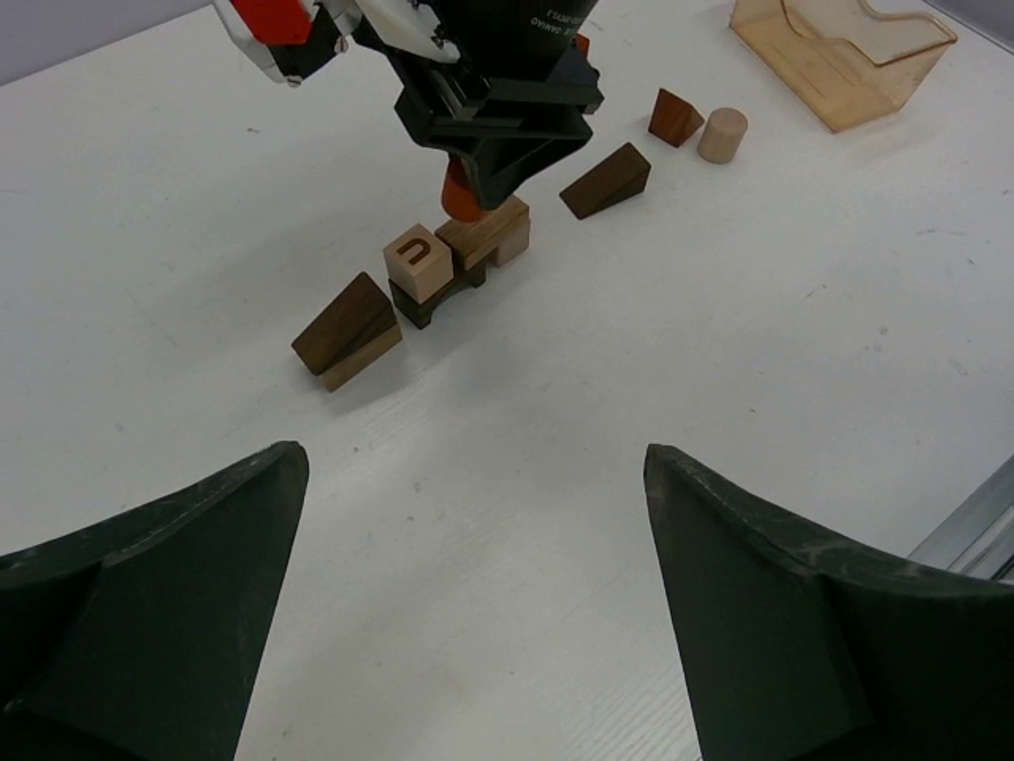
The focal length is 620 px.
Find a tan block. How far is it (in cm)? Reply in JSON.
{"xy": [420, 265], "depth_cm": 36.9}
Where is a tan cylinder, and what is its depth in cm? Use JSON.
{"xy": [726, 126], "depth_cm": 46.7}
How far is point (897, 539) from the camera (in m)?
0.36
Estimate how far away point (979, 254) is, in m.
0.45
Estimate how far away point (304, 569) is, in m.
0.35
